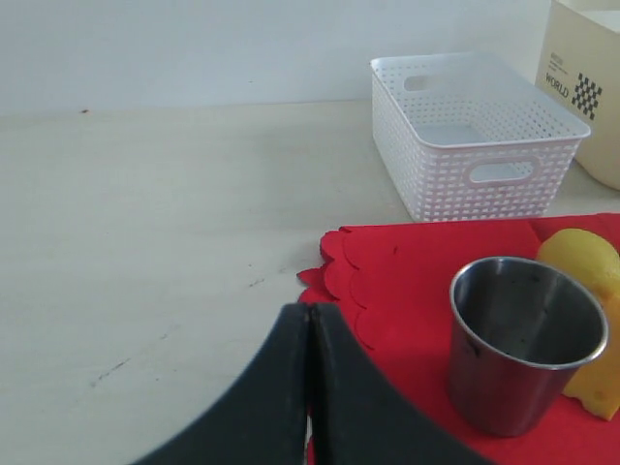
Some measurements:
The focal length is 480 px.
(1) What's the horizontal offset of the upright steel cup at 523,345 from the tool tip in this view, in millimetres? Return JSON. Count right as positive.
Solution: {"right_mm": 131}
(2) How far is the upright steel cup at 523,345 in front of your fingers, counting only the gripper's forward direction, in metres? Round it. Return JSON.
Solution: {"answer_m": 0.15}
